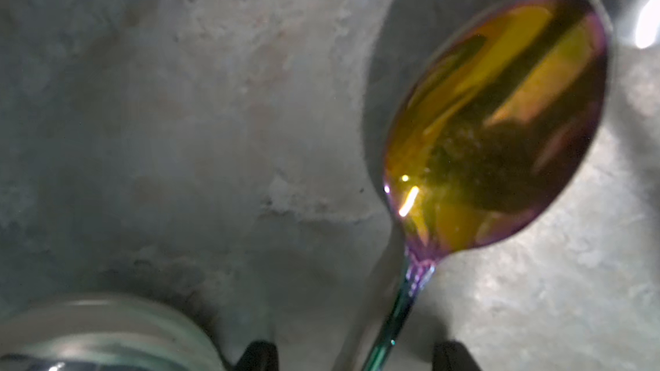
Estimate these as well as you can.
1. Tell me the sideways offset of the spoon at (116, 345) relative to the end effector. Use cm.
6.2 centimetres to the left.
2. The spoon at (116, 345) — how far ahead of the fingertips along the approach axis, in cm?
Around 0.6 centimetres.
